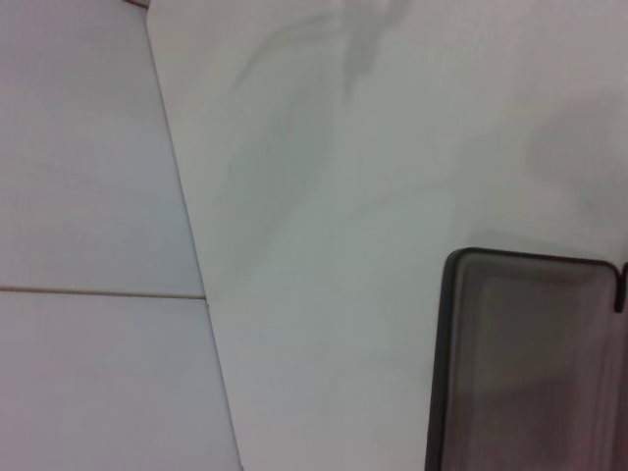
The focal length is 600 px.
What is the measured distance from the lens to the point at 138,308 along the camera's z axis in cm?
44.9

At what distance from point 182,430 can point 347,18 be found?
296 mm

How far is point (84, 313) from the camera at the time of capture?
1.390 feet

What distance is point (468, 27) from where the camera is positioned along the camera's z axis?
0.303 meters

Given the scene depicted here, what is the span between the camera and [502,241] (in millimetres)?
276

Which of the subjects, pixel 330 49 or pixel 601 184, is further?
pixel 330 49

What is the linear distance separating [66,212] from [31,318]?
95 mm

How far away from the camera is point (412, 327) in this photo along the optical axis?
0.313 meters

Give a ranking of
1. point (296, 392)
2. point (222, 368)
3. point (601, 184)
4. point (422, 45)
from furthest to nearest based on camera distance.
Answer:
point (222, 368), point (296, 392), point (422, 45), point (601, 184)

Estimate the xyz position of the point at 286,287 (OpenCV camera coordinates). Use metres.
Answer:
(-0.015, 0.033, 0.404)

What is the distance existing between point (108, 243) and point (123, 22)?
0.290 m

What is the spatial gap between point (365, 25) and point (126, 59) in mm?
324

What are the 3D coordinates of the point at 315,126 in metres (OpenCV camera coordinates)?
(0.005, -0.075, 0.396)

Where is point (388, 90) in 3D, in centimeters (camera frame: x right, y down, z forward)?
(4.6, -8.5, 34.6)

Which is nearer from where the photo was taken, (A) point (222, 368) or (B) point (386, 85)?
(B) point (386, 85)

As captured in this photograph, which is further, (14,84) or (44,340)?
(14,84)

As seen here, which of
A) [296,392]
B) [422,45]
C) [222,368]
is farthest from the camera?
[222,368]

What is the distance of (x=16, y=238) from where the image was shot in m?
0.426

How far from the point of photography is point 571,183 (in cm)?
25.2

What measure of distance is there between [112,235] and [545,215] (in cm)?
33.3

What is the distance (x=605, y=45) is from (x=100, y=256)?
1.185 ft

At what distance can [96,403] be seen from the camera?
0.394m

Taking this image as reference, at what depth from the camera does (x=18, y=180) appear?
454 millimetres
